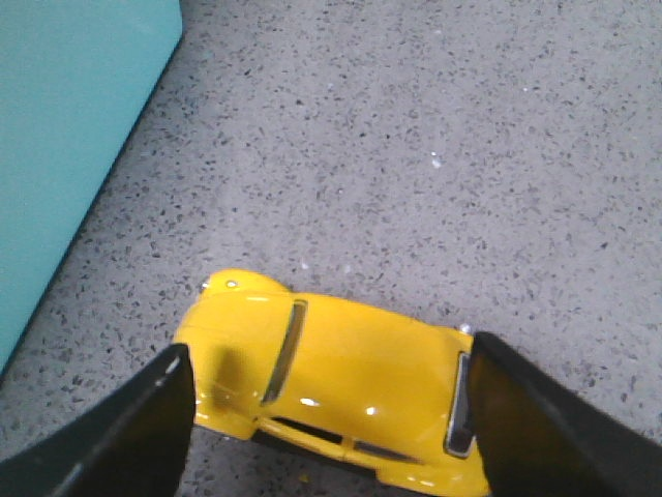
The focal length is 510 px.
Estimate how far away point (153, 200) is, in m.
0.193
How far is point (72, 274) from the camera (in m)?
0.178
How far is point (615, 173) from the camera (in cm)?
20.7
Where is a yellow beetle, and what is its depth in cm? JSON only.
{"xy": [357, 383], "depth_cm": 12.8}
